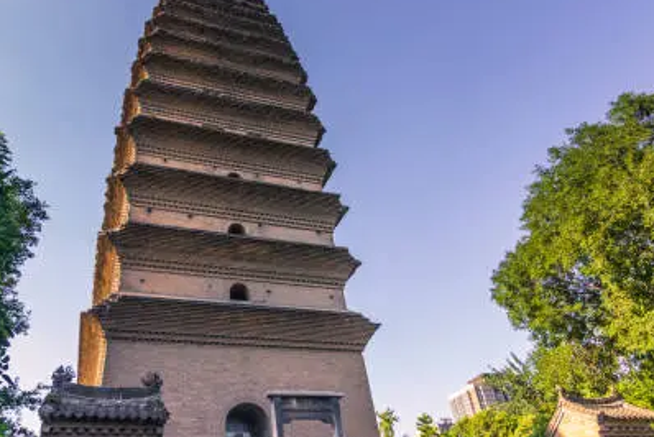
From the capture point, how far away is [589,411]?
37.7 ft

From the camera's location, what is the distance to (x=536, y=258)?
1681 cm

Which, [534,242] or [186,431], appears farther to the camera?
[534,242]

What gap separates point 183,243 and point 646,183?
11.5 meters

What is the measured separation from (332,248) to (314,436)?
5381mm

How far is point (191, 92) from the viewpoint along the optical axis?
17968 millimetres

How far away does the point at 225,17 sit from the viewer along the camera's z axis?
22.7 metres

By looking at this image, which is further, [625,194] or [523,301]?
[523,301]

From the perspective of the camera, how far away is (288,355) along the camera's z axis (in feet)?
45.5

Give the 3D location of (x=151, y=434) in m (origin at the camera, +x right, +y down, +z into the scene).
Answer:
(-2.55, 3.13, 7.62)

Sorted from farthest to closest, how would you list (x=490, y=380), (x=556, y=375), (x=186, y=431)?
1. (x=490, y=380)
2. (x=556, y=375)
3. (x=186, y=431)

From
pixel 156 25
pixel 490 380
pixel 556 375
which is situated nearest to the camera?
pixel 556 375

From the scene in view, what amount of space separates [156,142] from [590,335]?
1405 centimetres

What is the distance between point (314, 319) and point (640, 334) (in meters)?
7.80

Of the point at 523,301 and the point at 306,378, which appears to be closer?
the point at 306,378

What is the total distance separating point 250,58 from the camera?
21104 mm

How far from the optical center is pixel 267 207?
54.2 feet

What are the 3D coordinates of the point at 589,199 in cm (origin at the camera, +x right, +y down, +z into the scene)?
(673, -48, 1497)

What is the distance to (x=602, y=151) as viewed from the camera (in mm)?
15518

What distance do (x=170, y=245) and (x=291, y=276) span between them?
11.6 feet

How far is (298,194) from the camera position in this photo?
55.6 ft

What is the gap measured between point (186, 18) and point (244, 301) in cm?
1245

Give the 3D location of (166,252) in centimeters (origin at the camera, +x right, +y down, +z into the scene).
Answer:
(-424, 88, 1399)
